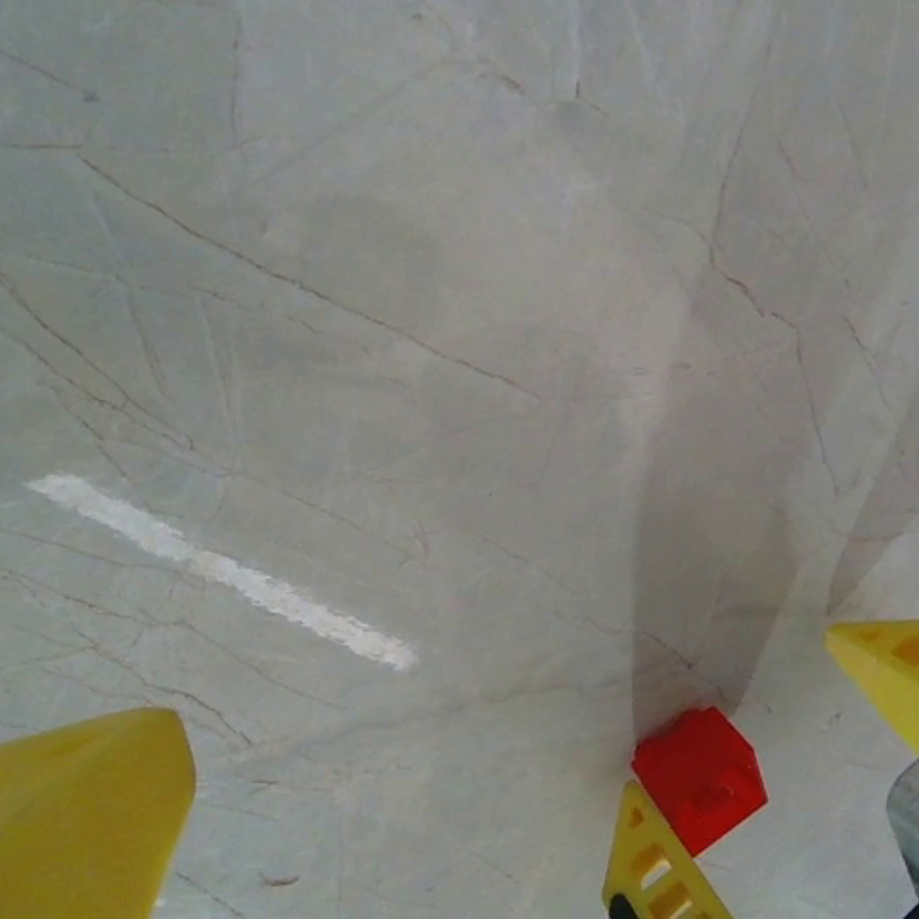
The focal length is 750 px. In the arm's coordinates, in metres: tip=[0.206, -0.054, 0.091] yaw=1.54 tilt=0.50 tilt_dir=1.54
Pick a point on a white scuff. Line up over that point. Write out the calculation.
White scuff: at (69, 493)
Spot straight below the gripper: (381, 489)
Error right in the picture: about -0.052 m
Error up in the picture: about 0.012 m
Picture right, in the arm's axes = (cos(yaw), sin(yaw)) = (cos(1.54), sin(1.54)) = (0.031, 1.000)
Picture up, in the arm's axes = (-sin(yaw), cos(yaw)) = (-1.000, 0.031)
Move = error right * picture right + error up * picture up = -0.052 * (0.031, 1.000) + 0.012 * (-1.000, 0.031) = (-0.014, -0.052) m
Target = tip + move = (0.206, -0.054) + (-0.014, -0.052) = (0.192, -0.106) m
Distance to move = sqrt((-0.014)^2 + (-0.052)^2) = 0.054 m
Already lined up (within 0.02 m)? 0.054 >= 0.02, so no
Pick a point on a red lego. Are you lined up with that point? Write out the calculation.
Red lego: at (695, 766)
Spot straight below the gripper: (381, 489)
Error right in the picture: about 0.075 m
Error up in the picture: about -0.101 m
Picture right, in the arm's axes = (cos(yaw), sin(yaw)) = (cos(1.54), sin(1.54)) = (0.031, 1.000)
Picture up, in the arm's axes = (-sin(yaw), cos(yaw)) = (-1.000, 0.031)
Move = error right * picture right + error up * picture up = 0.075 * (0.031, 1.000) + (-0.101) * (-1.000, 0.031) = (0.103, 0.072) m
Target = tip + move = (0.206, -0.054) + (0.103, 0.072) = (0.309, 0.018) m
Distance to move = sqrt(0.103^2 + 0.072^2) = 0.126 m
Lined up (within 0.02 m)? 0.126 >= 0.02, so no
